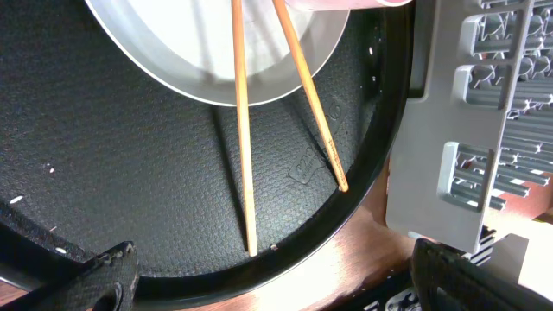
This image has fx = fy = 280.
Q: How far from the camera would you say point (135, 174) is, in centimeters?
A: About 19.4 cm from the camera.
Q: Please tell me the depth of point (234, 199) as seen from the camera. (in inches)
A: Looks like 9.3 in.
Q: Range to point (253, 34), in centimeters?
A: It's roughly 20.7 cm from the lens.
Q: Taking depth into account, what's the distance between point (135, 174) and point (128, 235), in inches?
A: It comes to 1.8 in.
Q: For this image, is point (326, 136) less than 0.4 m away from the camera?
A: Yes.
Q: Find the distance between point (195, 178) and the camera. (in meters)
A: Close to 0.216 m.
